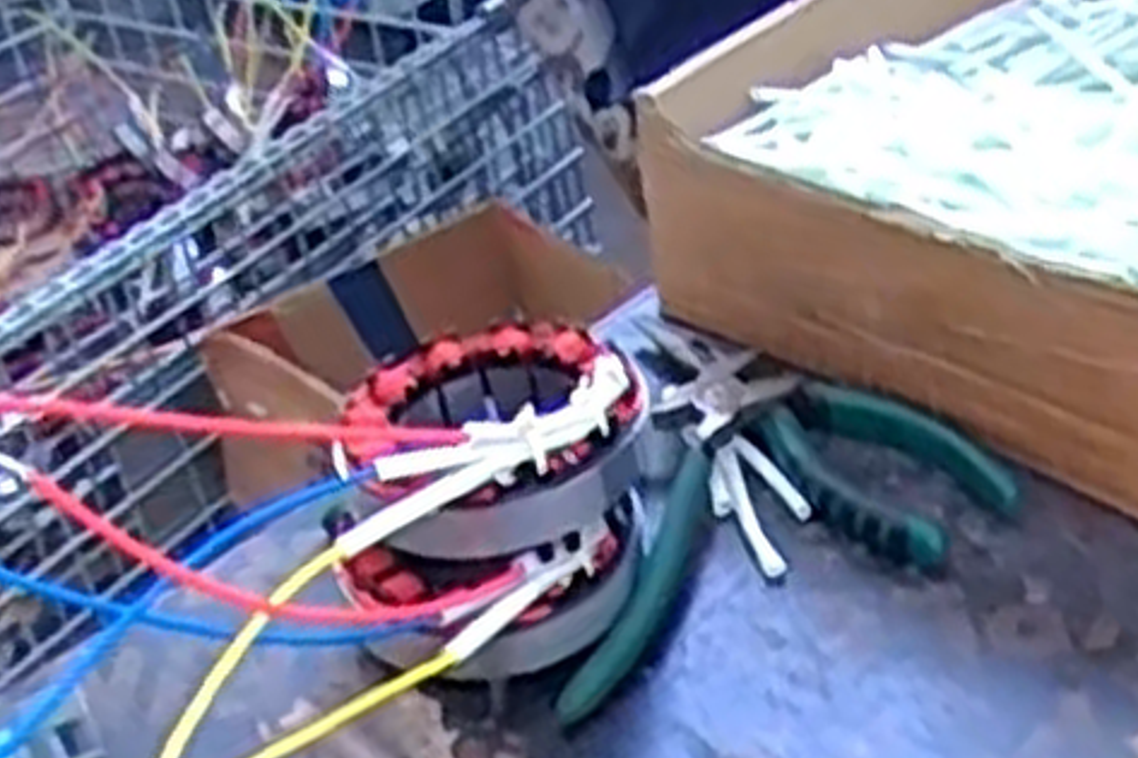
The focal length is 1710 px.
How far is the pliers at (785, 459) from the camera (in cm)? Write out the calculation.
Edge pixels: (667, 324), (565, 726)
True span across the view ~ 13.7 cm
Span in the image = sqrt((667 - 565)**2 + (726 - 324)**2) = 415 px
Distance from the camera = focal length * true span / span in the image = 1710 * 13.7 / 415 = 56.5 cm
